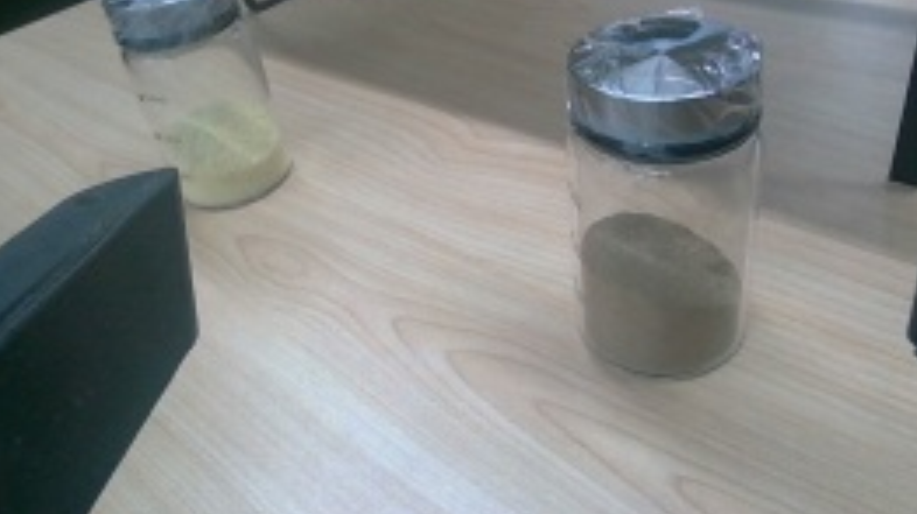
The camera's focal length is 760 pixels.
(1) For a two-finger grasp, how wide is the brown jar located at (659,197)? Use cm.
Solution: 6 cm.
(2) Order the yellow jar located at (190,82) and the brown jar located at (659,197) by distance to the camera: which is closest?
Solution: The brown jar.
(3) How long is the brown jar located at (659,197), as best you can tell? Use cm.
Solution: 13 cm.
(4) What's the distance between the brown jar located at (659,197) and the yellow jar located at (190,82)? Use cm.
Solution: 23 cm.
